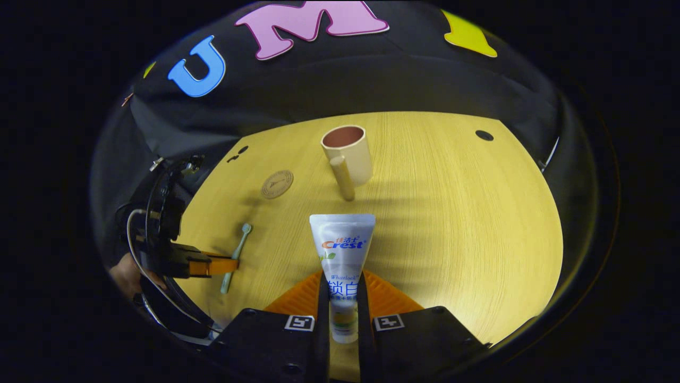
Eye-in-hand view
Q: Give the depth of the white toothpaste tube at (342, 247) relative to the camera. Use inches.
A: I'd say 4.8 in.
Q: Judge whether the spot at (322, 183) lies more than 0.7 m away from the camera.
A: no
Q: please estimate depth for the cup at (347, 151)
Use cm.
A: Depth: 27.2 cm.
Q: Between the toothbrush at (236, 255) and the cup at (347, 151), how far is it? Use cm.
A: roughly 32.6 cm
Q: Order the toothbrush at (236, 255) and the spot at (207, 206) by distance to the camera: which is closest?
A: The toothbrush at (236, 255) sits closer.
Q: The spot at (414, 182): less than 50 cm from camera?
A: yes
